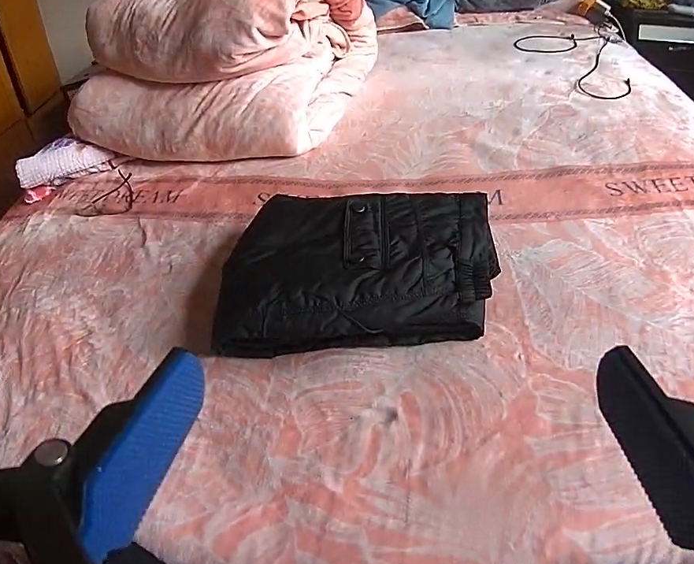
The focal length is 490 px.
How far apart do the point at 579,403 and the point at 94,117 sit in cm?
109.6

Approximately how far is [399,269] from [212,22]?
62.6 centimetres

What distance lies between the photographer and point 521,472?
403 mm

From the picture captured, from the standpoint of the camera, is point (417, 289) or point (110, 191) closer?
point (417, 289)

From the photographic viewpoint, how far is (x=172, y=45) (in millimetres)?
848

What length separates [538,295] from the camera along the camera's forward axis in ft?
1.821

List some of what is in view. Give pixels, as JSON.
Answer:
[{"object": "black cable", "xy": [599, 96]}]

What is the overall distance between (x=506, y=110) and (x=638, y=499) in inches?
31.79

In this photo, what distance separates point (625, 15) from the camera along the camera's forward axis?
1426mm

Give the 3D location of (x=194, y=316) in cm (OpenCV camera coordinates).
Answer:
(-20.6, 5.0, 63.5)

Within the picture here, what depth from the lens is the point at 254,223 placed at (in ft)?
2.174

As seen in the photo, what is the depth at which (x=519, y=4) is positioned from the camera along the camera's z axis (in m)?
1.400

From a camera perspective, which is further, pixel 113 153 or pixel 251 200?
pixel 113 153

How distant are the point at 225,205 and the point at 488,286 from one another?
19.76 inches

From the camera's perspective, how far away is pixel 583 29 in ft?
4.199

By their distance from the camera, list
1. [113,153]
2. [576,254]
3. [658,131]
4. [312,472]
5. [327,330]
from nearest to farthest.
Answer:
[312,472] < [327,330] < [576,254] < [658,131] < [113,153]

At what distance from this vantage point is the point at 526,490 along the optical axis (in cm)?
38.7

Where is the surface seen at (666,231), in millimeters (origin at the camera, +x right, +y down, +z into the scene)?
(457, -61, 586)
